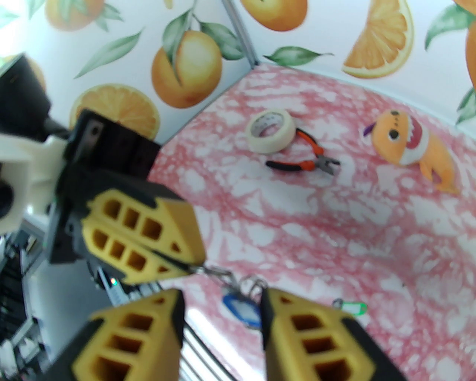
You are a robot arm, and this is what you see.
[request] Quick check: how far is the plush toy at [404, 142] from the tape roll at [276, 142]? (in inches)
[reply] 10.8 inches
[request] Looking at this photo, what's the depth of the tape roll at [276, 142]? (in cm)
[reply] 52.5 centimetres
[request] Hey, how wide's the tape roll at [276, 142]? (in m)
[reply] 0.112 metres
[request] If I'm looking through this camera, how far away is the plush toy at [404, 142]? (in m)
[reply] 0.343 metres
